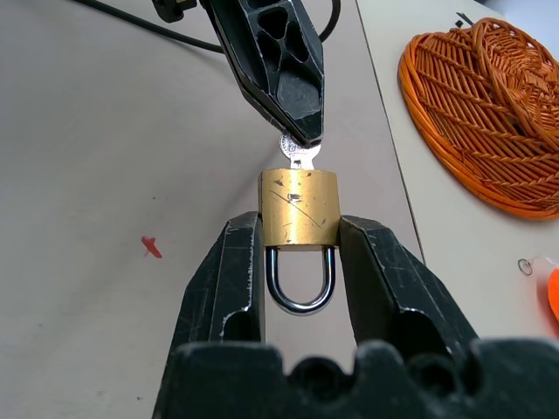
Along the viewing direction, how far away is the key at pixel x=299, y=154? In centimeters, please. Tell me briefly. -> Around 11.7 cm.
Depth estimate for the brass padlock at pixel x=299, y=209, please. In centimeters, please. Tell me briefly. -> It's about 10.7 cm away.
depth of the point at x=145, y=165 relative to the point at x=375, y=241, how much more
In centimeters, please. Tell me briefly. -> 13.9 cm more distance.
